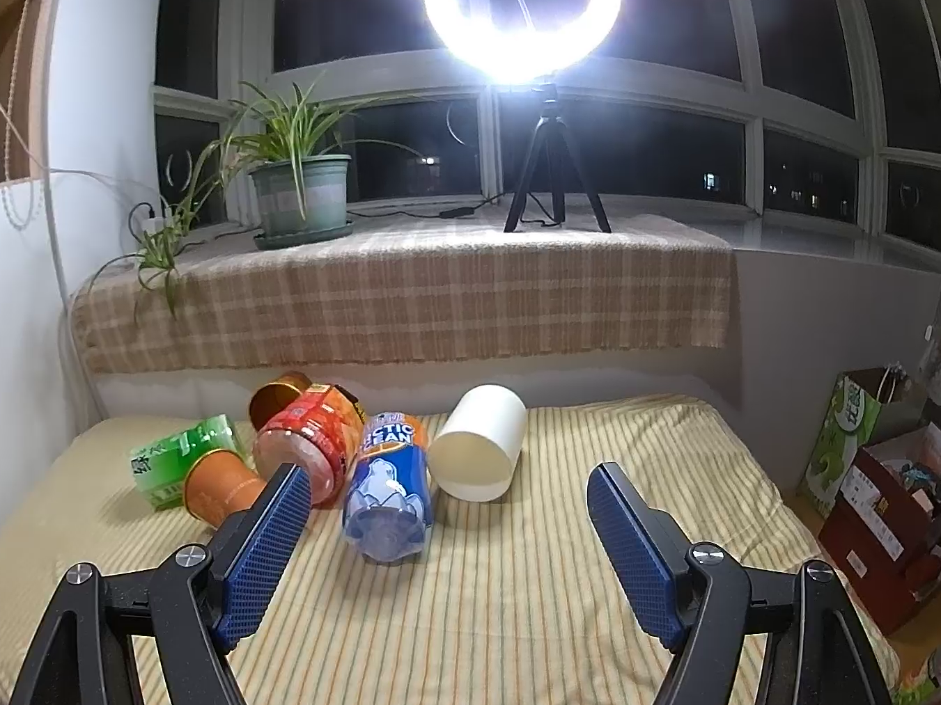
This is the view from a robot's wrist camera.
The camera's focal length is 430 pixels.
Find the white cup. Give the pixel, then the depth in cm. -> (478, 444), 32.8 centimeters
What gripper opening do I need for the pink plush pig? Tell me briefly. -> I'd need a view that shows the pink plush pig, and this one doesn't.
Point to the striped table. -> (458, 622)
